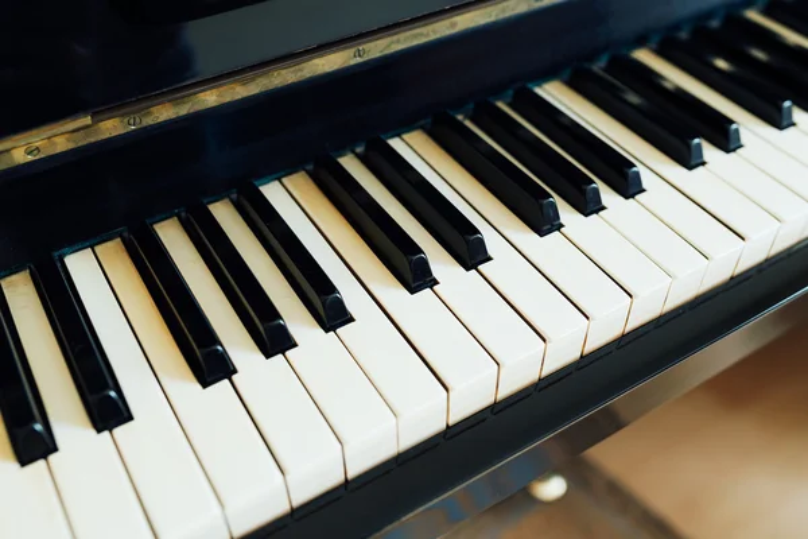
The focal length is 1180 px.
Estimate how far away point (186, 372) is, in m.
0.457
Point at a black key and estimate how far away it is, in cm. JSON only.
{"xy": [81, 346], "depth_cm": 45.6}
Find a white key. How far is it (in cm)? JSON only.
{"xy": [270, 386], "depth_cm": 45.2}
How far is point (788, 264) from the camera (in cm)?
55.7
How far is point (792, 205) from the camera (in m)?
0.534
